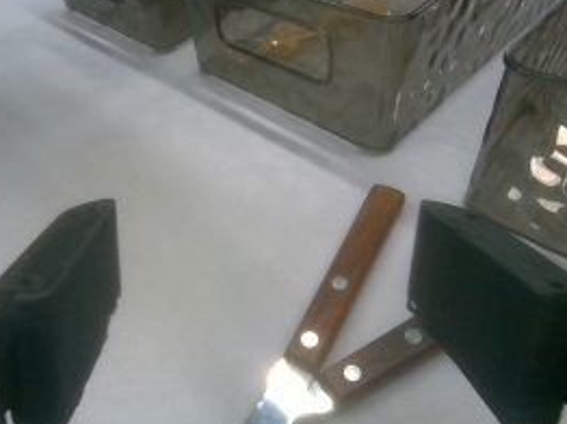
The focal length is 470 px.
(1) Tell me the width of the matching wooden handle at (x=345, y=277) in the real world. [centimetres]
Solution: About 1.3 cm, judging by the image.
